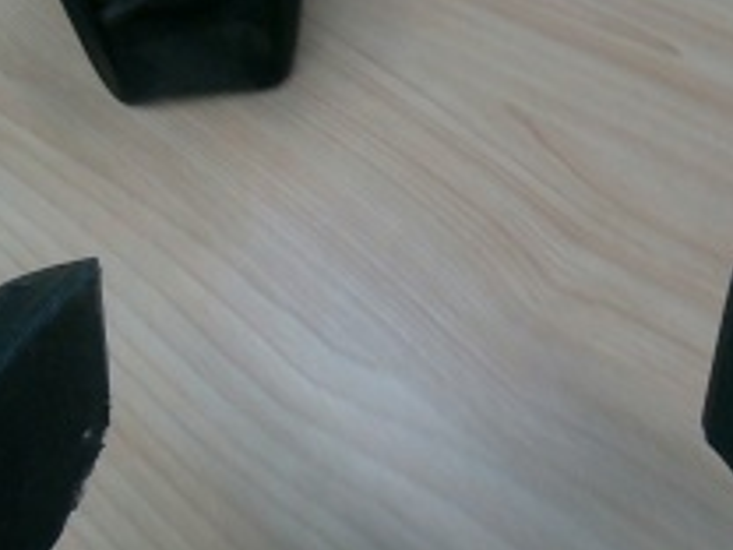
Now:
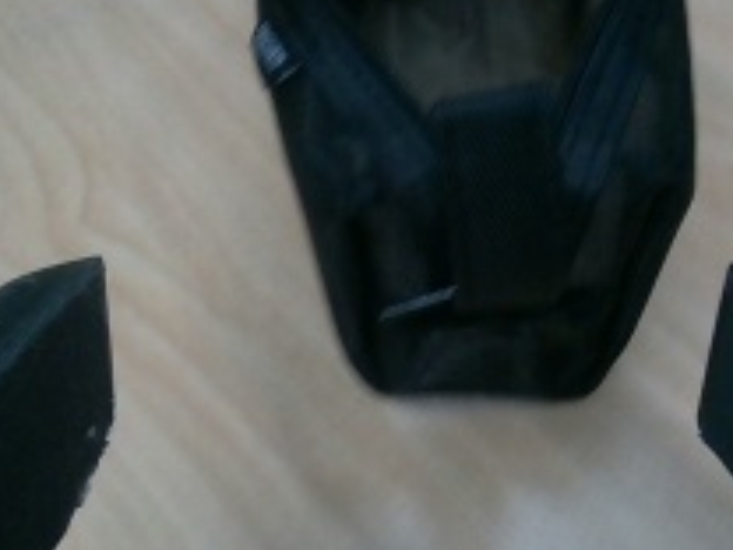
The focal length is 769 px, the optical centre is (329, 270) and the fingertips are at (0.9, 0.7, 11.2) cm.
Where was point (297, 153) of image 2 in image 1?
out of view
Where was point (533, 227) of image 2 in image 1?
out of view
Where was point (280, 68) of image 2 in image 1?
out of view
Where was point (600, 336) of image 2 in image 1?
[272, 29]
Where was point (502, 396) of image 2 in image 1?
[217, 93]
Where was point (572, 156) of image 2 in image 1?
out of view
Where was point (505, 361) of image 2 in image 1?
[212, 67]
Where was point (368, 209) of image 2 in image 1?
out of view
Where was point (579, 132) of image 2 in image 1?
out of view
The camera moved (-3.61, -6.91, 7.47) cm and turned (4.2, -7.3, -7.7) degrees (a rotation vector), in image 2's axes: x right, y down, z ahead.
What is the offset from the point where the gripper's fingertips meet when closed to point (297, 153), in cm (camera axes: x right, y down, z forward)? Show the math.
Match in image 1: out of view, so can't triangulate
Depth by eye: about 14.7 cm
Right of the camera = (x - centre x) * depth / focal length = (297 - 329) * 14.7 / 769 = -0.6 cm
Down from the camera = (y - centre y) * depth / focal length = (153 - 270) * 14.7 / 769 = -2.2 cm
Offset = (right, down, depth) - fingertips = (-0.6, -2.2, 14.7) - (0.9, 0.7, 11.2) = (-1.5, -2.9, 3.5) cm
Between the fingers? no
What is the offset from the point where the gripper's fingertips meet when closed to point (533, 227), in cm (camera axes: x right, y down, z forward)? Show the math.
Match in image 1: out of view, so can't triangulate
Depth by eye: about 13.3 cm
Right of the camera = (x - centre x) * depth / focal length = (533 - 329) * 13.3 / 769 = 3.5 cm
Down from the camera = (y - centre y) * depth / focal length = (227 - 270) * 13.3 / 769 = -0.7 cm
Offset = (right, down, depth) - fingertips = (3.5, -0.7, 13.3) - (0.9, 0.7, 11.2) = (2.6, -1.4, 2.1) cm
Between the fingers? no
